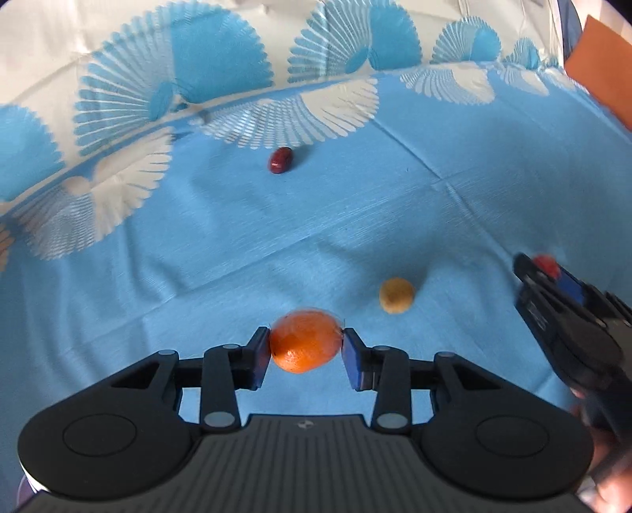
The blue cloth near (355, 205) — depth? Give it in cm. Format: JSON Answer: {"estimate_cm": 26.2}
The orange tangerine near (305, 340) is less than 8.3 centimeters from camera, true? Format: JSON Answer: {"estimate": false}
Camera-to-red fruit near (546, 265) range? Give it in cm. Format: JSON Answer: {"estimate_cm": 18.2}
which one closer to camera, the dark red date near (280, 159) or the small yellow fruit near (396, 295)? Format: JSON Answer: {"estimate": "small yellow fruit"}
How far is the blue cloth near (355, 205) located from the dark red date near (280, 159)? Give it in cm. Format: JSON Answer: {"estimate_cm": 8.8}
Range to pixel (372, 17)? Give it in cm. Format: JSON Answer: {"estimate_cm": 33.1}
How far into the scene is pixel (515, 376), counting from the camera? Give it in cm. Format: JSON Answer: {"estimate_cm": 17.3}
